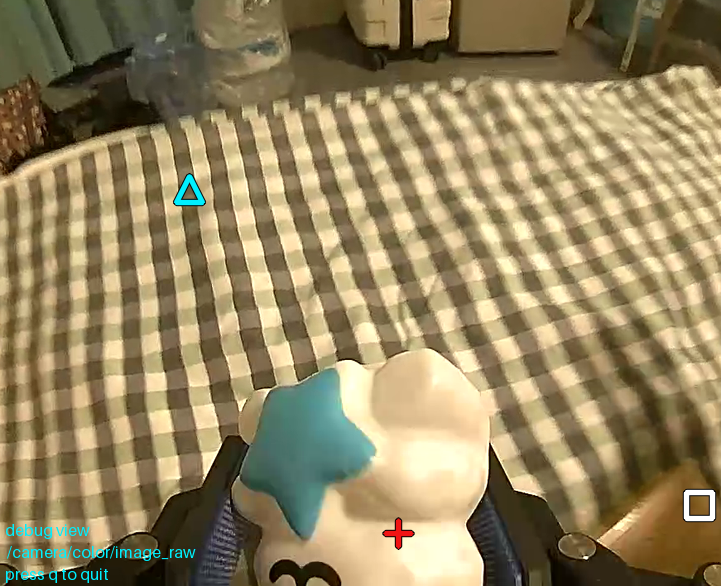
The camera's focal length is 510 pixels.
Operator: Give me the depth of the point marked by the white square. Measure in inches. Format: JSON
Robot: {"value_in": 5.3}
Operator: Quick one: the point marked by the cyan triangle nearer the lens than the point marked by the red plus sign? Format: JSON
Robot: {"value": false}
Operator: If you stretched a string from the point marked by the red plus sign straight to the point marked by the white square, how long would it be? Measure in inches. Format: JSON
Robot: {"value_in": 5.0}
